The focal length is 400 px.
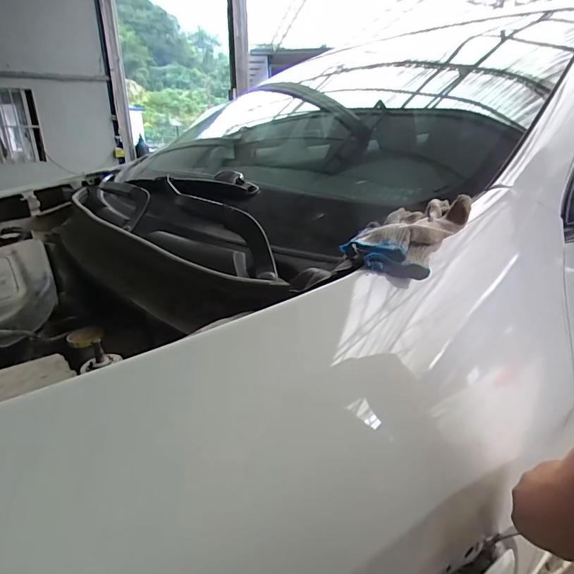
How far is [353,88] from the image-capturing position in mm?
1811

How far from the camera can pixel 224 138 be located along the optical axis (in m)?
2.153

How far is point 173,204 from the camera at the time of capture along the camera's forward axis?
851 mm

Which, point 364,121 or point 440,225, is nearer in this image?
point 440,225

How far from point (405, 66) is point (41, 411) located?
207.2 cm

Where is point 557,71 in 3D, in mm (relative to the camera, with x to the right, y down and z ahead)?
(933, -743, 1381)

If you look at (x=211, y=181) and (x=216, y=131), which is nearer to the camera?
(x=211, y=181)

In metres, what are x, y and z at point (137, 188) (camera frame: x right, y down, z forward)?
(-0.361, -0.238, 0.968)

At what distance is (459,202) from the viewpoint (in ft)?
1.554

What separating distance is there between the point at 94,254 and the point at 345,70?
1.374 m

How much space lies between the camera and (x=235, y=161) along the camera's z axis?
2.435 m

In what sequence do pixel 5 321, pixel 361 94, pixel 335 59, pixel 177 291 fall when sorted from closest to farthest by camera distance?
pixel 177 291 → pixel 5 321 → pixel 335 59 → pixel 361 94

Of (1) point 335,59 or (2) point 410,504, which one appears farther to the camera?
(1) point 335,59

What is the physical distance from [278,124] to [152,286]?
5.060ft

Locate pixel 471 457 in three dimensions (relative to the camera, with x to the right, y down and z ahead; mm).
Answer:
(294, 272, 639)

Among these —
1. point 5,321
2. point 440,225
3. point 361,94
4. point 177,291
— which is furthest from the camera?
point 361,94

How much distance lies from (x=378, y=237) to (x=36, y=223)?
4.675 ft

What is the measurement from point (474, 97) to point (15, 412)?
158.5cm

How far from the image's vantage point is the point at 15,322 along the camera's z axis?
0.728m

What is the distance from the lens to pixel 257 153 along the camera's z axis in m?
2.308

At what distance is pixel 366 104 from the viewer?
1.880 meters

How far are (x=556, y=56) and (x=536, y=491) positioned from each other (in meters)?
1.471

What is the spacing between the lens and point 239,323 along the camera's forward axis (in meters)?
0.373
